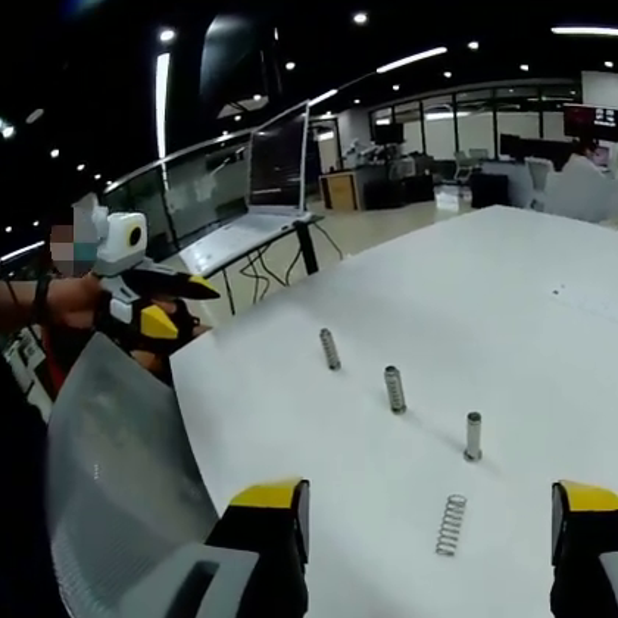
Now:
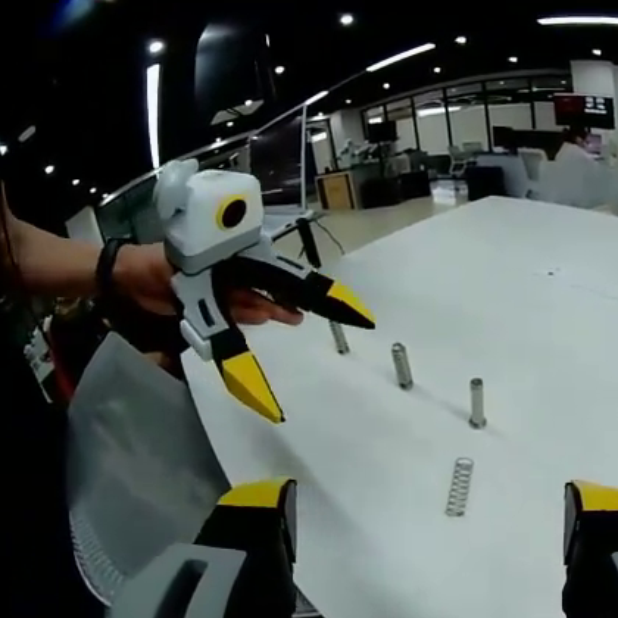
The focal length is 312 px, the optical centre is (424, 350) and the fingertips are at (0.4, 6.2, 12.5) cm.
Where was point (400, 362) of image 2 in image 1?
[394, 386]
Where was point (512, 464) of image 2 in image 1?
[507, 502]
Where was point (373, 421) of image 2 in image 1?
[365, 445]
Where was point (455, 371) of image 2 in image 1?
[451, 396]
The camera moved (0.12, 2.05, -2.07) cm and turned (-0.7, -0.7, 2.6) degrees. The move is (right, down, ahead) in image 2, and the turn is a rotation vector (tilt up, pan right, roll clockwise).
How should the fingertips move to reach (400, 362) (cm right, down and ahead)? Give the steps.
In image 1: (394, 386)
Lens distortion: small
With the camera's turn undone = (394, 386) rotated by (0.7, 0.7, -2.6) degrees = (399, 383)
Disparity in y = 383 - 362 = 21 px
Pixels from centre = 383 - 350 = 33 px
Depth = (focal length × move down - pixels from centre × move ahead) / disparity = (312 × 2.05 - 33 × (-2.07)) / 21 = (639.6 - (-68.31)) / 21 = 707.91 / 21 = 33.7 cm
Right of the camera = (x - centre x) × depth / focal length = (400 - 424) × 33.7 / 312 = -2.6 cm
Down from the camera = (y - centre y) × depth / focal length = (362 - 350) × 33.7 / 312 = 1.3 cm
From the fingertips = (right, down, depth) - fingertips = (-2.6, 1.3, 33.7) - (0.4, 6.2, 12.5) = (-3.0, -4.9, 21.2) cm
Between the fingers? no
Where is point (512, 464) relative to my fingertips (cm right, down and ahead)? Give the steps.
In image 1: (507, 502)
Lens distortion: too large to triangulate
Depth ≈ 25.9 cm
Right of the camera ≈ 7.9 cm
Down from the camera ≈ 10.2 cm
From the fingertips = (right, down, depth) - fingertips = (7.9, 10.2, 25.9) - (0.4, 6.2, 12.5) = (7.5, 4.0, 13.4) cm
Between the fingers? no
